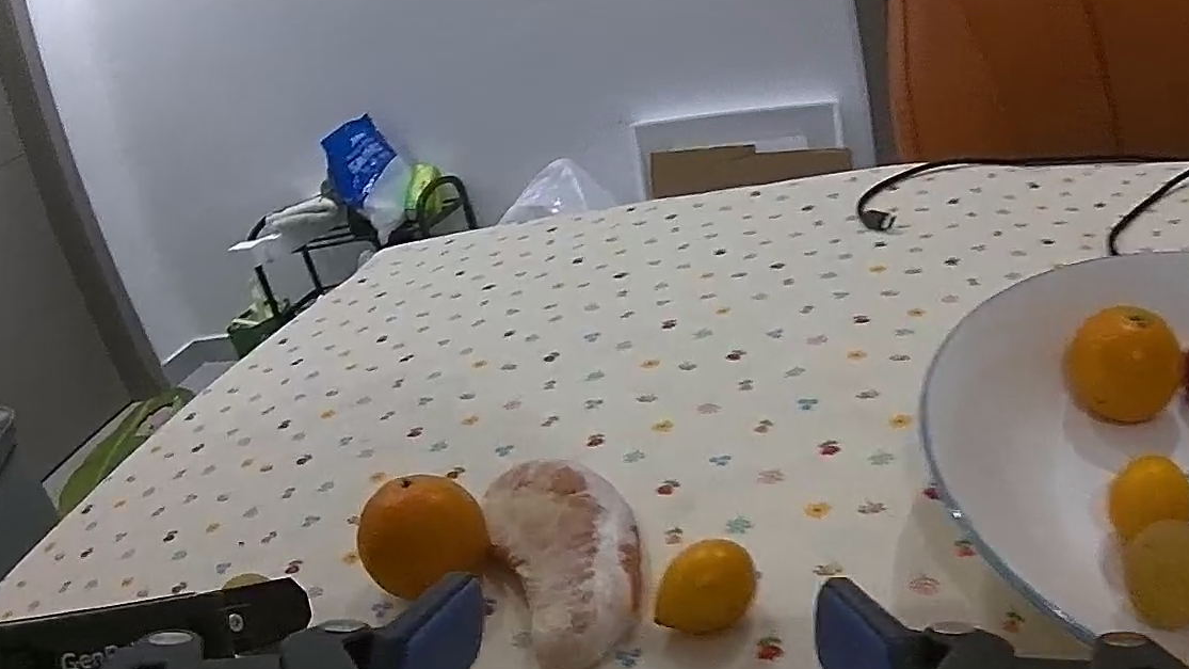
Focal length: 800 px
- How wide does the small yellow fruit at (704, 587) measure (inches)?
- That'd be about 1.0 inches.
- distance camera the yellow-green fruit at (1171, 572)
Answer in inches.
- Approximately 6.1 inches.
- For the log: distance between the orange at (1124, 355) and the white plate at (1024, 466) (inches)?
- Estimated: 2.0 inches.
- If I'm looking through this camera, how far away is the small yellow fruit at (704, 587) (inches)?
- I'd say 8.0 inches.
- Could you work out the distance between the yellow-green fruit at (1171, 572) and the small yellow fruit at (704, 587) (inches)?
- My estimate is 4.7 inches.
